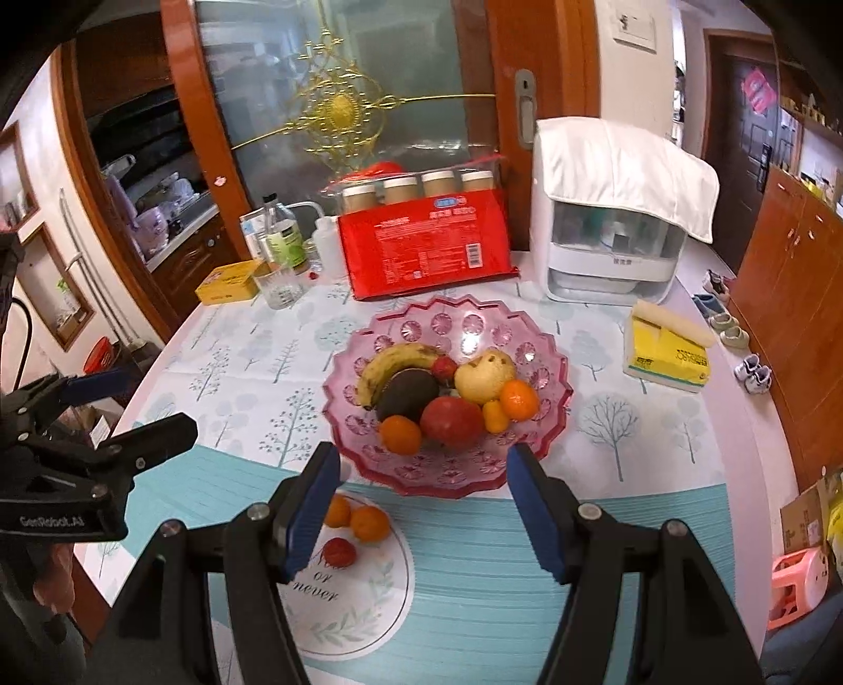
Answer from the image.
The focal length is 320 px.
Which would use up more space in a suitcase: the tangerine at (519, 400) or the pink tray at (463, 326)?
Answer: the pink tray
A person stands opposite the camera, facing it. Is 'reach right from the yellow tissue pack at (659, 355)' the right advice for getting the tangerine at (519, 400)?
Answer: yes
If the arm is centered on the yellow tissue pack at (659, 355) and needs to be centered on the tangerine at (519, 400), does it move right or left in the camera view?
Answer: left
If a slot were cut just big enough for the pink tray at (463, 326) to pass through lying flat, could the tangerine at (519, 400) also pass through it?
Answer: yes
